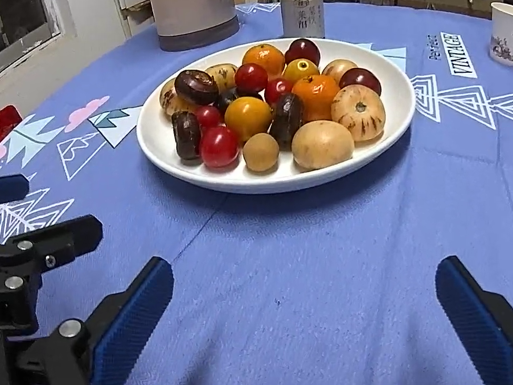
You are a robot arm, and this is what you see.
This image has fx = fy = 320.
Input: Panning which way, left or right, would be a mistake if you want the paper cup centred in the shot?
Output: left
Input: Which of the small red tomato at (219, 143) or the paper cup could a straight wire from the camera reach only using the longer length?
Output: the paper cup
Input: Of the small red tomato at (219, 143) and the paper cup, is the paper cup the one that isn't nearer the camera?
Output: yes
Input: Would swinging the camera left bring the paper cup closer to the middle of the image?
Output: no
